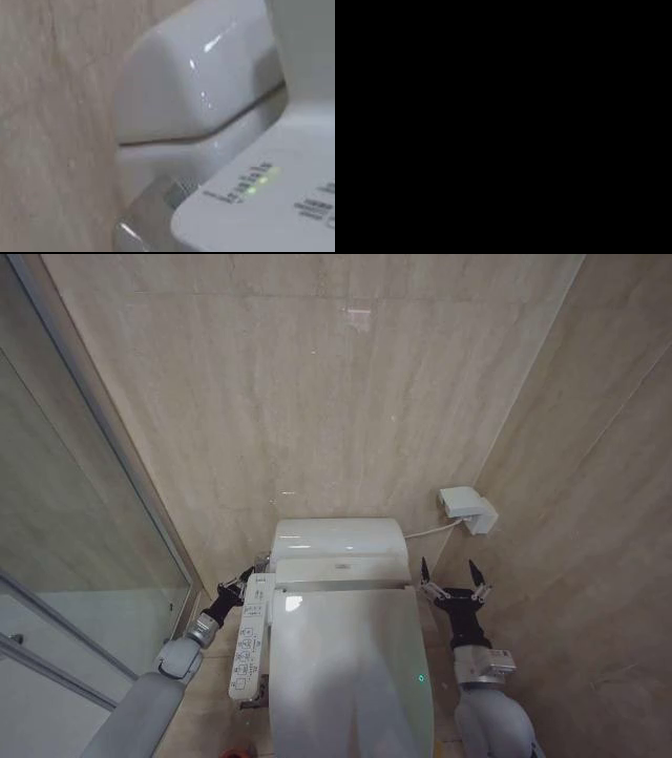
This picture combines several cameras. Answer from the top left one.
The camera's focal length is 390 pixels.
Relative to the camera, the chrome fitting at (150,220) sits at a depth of 10.2 inches.
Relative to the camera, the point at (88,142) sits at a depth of 15.2 inches.
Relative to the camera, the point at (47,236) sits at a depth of 14.0 inches.
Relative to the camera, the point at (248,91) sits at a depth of 10.2 inches.
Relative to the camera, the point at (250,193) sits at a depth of 7.0 inches.
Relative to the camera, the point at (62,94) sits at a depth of 14.8 inches.
